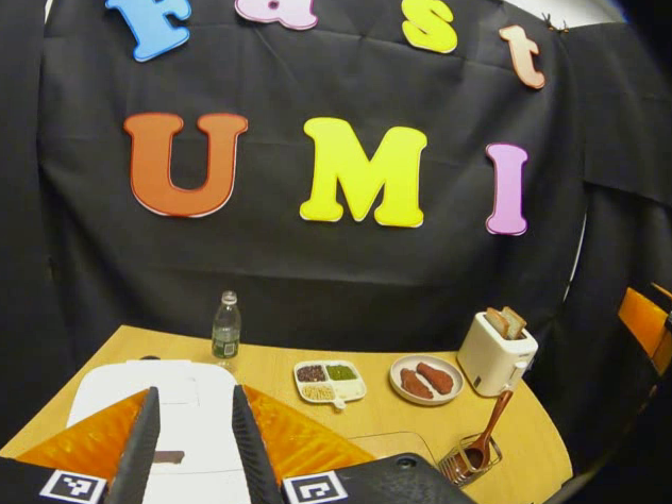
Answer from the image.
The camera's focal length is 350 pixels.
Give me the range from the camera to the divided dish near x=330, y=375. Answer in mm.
about 705 mm
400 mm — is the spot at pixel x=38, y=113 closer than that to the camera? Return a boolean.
false
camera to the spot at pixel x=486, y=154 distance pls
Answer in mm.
about 882 mm
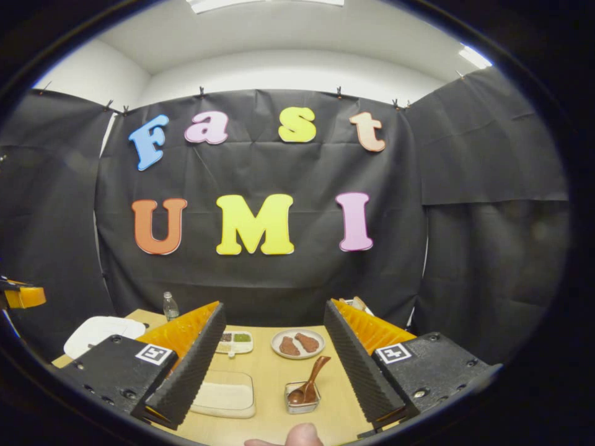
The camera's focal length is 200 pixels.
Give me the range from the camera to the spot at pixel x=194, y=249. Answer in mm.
about 829 mm
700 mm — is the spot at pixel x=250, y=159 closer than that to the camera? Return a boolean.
false
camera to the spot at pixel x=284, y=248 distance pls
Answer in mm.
about 897 mm
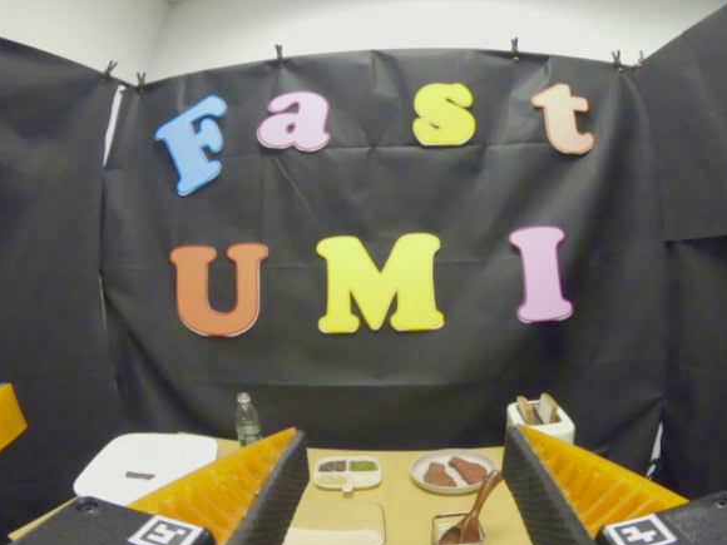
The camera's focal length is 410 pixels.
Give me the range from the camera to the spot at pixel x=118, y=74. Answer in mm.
about 1125 mm
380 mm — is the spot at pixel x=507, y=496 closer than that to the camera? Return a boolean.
false
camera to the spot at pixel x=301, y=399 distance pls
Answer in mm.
about 1112 mm
